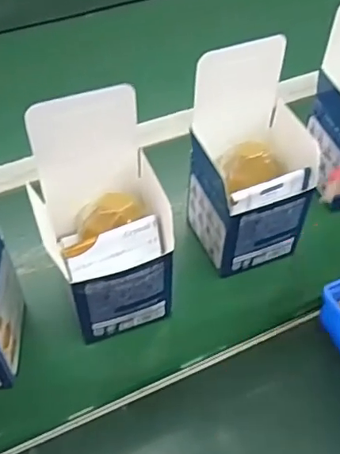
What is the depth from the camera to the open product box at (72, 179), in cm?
40.7
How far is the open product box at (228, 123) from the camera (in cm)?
44.5
